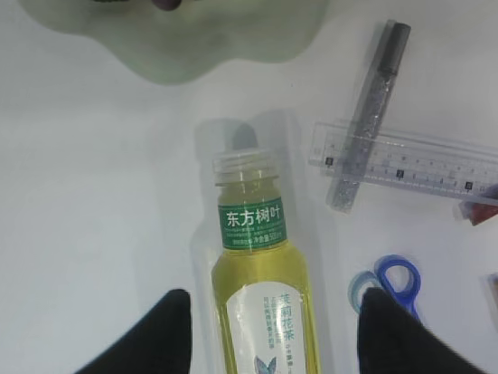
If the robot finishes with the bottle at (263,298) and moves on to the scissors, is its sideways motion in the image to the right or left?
right
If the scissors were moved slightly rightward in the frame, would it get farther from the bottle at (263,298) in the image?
yes
